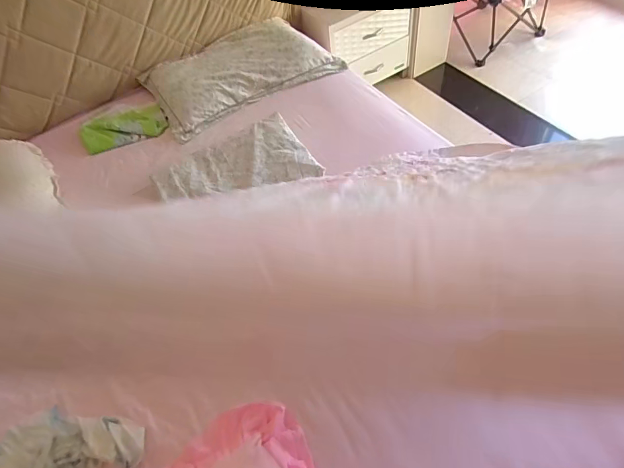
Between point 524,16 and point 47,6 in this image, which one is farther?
point 524,16

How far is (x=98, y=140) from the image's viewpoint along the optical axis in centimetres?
150.8

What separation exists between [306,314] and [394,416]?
0.290 metres

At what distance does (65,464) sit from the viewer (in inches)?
33.74

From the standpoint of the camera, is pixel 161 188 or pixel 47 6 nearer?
pixel 161 188

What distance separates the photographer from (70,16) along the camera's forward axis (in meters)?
1.489

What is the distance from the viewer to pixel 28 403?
99.5 centimetres

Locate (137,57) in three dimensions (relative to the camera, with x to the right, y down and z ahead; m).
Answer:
(-0.739, -0.747, 1.613)

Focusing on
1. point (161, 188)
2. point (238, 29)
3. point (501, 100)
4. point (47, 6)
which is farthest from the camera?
point (501, 100)

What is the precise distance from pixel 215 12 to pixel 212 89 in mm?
422

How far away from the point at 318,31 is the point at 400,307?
1.499 m

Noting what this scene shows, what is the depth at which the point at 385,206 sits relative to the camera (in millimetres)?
879

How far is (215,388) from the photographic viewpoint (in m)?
0.909

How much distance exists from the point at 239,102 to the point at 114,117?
52.6 centimetres

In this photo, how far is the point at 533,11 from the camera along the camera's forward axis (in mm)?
2167

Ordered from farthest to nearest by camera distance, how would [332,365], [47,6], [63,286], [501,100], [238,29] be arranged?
[501,100] > [238,29] > [47,6] > [63,286] > [332,365]

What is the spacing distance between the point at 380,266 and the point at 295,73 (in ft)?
3.243

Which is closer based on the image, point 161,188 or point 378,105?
point 161,188

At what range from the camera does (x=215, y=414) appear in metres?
0.880

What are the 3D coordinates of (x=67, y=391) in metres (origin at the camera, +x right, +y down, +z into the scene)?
(-0.606, 0.390, 0.946)

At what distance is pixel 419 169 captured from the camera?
0.775 m

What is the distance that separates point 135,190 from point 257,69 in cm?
68.3

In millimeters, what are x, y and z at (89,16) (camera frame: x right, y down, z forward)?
(-848, -828, 1455)
